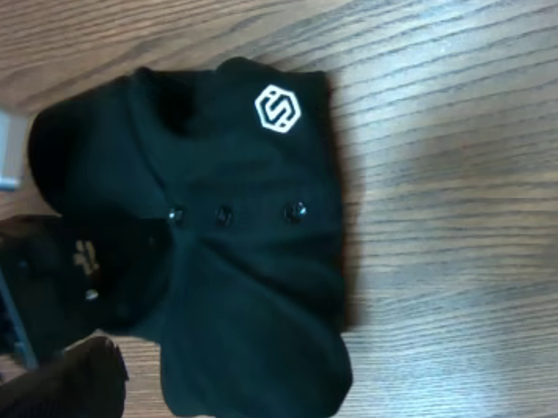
### dist pixel (280, 352) to pixel (447, 178)? Use inches.
Around 5.7 in.

### What's the distance from my viewpoint to pixel (113, 80)? Use inches.
Around 13.6 in.

### I need to know: is pixel (365, 335) over 19 in from the camera? True or false?
False.

### What's the camera depth reading for pixel (154, 186)? Use inches.
Around 13.0 in.

### Give me the depth of pixel (447, 178). Use inches.
Around 11.9 in.

### What's the range from the camera to pixel (455, 247)? Use inches.
Around 12.2 in.

### What is the distance between the camera and pixel (280, 352)? Use inches.
Around 12.1 in.

